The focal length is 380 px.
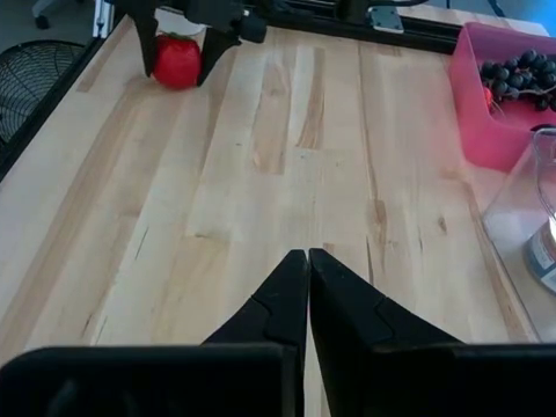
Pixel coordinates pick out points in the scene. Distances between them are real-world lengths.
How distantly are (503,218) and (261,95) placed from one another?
1.063 feet

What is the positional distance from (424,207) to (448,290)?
0.318 feet

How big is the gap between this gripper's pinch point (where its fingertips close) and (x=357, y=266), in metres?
0.254

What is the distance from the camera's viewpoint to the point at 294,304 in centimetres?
7.2

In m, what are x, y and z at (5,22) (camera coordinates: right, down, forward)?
(-1.508, -1.027, 2.054)

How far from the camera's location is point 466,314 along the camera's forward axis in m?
0.335

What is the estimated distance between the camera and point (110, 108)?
44.6cm

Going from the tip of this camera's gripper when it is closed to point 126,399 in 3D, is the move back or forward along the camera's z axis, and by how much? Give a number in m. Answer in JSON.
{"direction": "back", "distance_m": 0.074}

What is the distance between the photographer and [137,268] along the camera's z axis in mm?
325

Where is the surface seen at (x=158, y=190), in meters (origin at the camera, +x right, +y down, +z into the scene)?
(-0.121, -0.018, 0.379)

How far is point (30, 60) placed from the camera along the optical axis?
0.975 m

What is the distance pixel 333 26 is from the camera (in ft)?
2.004

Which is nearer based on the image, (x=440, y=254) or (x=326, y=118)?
(x=440, y=254)

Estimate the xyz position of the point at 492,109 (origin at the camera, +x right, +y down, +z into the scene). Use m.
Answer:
(0.307, -0.142, 0.535)

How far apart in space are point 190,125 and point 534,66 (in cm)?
48.6

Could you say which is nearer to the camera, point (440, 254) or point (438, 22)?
point (440, 254)

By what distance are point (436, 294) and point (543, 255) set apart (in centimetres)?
11.0

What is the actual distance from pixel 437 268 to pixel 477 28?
0.406 metres

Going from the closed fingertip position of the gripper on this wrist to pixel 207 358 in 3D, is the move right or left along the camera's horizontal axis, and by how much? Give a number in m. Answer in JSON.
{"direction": "left", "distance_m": 0.017}

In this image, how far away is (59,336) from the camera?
283 mm

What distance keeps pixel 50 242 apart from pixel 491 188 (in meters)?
0.467

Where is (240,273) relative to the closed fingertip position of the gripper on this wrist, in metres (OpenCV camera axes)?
(-0.044, 0.040, 0.224)

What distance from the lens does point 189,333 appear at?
0.297 metres

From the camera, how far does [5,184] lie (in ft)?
1.181

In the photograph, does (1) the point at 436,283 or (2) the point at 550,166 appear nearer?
(1) the point at 436,283

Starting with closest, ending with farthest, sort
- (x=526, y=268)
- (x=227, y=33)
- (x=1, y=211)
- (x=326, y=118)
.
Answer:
(x=1, y=211)
(x=526, y=268)
(x=227, y=33)
(x=326, y=118)

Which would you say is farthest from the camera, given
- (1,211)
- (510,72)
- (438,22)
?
(438,22)
